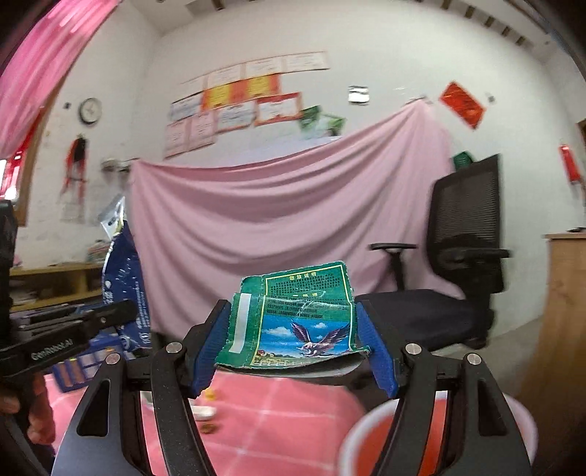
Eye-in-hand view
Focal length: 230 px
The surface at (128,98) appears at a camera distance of 117.1 cm.
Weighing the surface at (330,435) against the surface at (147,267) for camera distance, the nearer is the surface at (330,435).
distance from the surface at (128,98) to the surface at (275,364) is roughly 211.2 cm
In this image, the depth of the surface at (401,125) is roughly 98.4 cm.
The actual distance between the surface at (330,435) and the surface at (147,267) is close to 121.3 cm.
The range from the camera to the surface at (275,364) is 8.1 cm.
